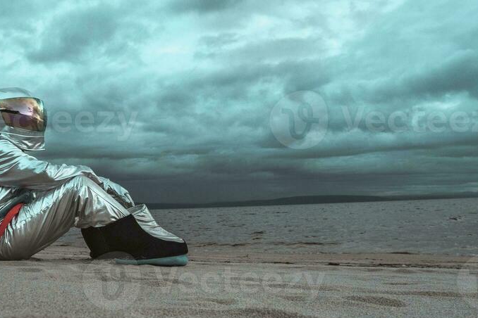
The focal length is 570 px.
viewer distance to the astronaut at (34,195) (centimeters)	270
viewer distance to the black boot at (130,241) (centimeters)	273
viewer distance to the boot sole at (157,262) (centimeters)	275
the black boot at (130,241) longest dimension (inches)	20
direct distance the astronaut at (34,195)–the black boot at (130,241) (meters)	0.51
